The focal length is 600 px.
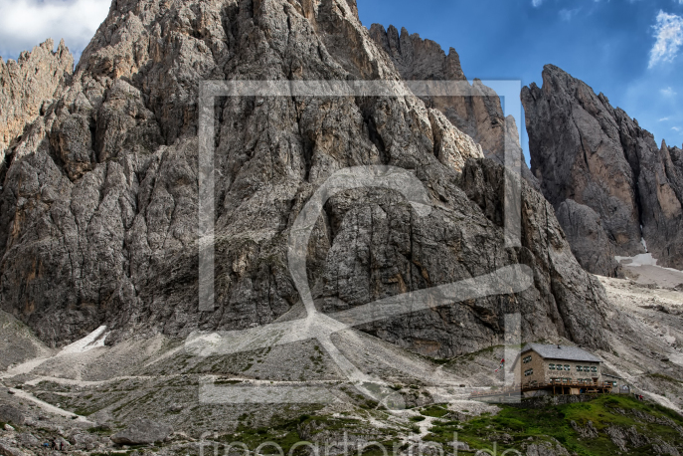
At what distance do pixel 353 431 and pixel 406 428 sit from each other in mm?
7291

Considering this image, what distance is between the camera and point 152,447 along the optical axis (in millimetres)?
69630

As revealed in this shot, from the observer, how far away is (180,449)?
69327 millimetres

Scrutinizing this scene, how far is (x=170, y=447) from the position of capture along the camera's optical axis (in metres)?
69.7

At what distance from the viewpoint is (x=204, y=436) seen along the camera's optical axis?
7513 cm

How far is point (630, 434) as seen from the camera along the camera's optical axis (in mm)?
70237

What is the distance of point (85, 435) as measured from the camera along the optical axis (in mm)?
75170

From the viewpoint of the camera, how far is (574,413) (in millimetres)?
75860

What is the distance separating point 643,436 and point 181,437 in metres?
56.5

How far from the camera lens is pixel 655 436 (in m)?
69.3

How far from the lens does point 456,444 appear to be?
221 feet

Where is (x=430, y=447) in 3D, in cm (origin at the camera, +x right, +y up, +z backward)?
(1004, -2484, -6508)

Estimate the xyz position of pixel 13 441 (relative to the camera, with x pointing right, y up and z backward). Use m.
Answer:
(-31.79, -21.08, -57.87)

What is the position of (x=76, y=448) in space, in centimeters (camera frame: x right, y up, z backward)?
(-2957, -2501, -6626)
